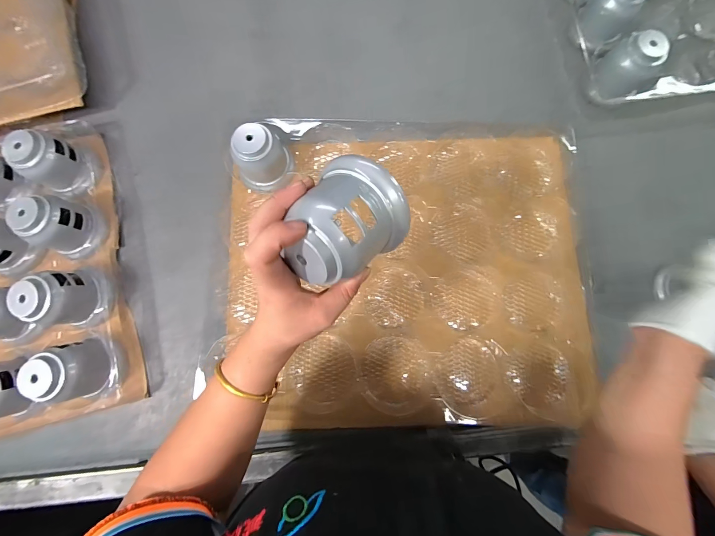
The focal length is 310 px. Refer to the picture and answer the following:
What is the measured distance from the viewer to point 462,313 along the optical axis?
47.8cm

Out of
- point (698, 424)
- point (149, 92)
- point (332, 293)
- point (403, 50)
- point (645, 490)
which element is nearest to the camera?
point (332, 293)

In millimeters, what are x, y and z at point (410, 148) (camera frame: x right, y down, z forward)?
(90, -201, 523)

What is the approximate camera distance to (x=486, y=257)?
1.608 feet

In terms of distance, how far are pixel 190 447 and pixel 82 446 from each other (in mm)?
337

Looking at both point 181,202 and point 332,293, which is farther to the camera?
point 181,202

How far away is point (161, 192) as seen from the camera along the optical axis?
504mm

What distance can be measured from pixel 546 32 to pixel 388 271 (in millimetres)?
526

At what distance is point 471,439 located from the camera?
46.2 cm

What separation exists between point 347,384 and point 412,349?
0.360ft

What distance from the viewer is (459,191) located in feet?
1.667

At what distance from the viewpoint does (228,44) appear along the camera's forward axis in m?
0.562

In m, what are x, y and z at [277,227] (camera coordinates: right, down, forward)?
(-0.051, -0.026, 0.197)

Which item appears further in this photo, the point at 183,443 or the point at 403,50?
the point at 403,50

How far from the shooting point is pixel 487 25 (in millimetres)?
590

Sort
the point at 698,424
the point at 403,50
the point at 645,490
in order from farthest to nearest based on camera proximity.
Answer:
the point at 403,50, the point at 698,424, the point at 645,490

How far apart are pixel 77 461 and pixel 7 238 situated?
0.345 meters

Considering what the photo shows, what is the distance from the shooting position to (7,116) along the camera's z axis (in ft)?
1.670

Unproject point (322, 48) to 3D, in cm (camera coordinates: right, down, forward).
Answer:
(-6.5, -41.0, 58.0)

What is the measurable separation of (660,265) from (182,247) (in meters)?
0.757

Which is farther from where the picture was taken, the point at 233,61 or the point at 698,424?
the point at 233,61

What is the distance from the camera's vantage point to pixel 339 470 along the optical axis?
0.220 m

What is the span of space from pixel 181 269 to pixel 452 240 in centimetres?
43.5
